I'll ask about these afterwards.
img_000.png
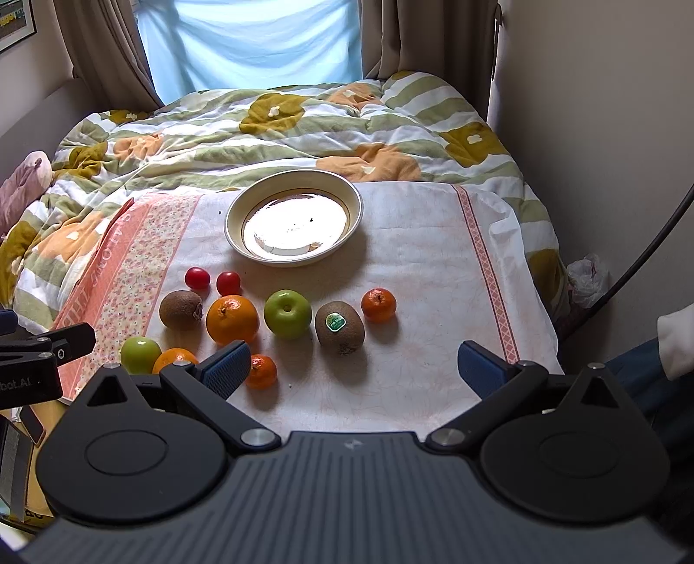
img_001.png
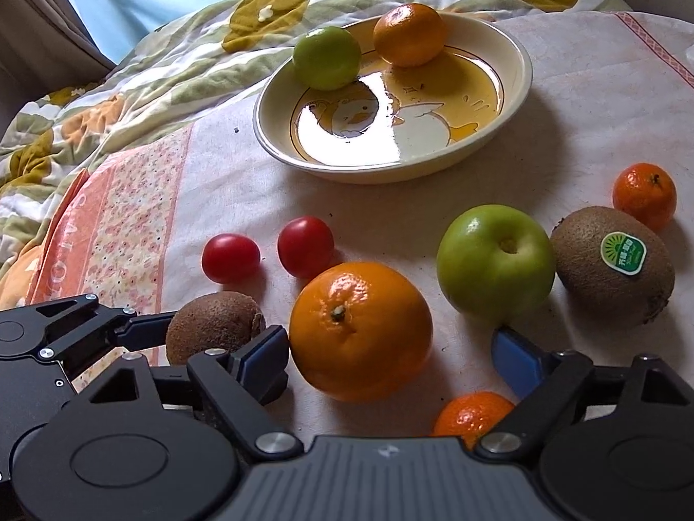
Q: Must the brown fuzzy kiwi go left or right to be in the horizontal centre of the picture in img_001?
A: left
